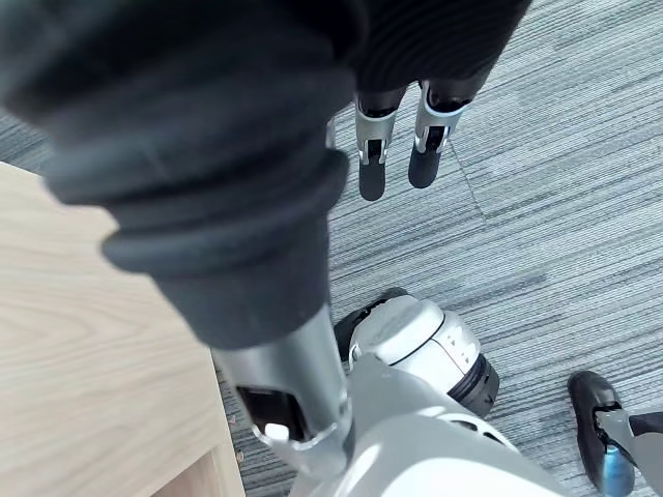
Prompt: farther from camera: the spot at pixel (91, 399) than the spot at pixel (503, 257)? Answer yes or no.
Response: no

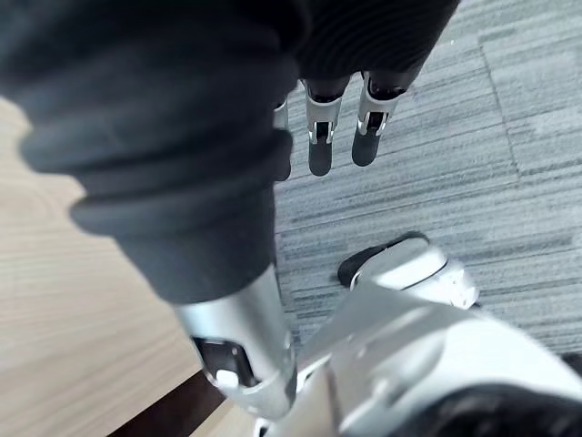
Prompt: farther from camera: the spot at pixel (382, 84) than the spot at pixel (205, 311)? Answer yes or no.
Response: yes

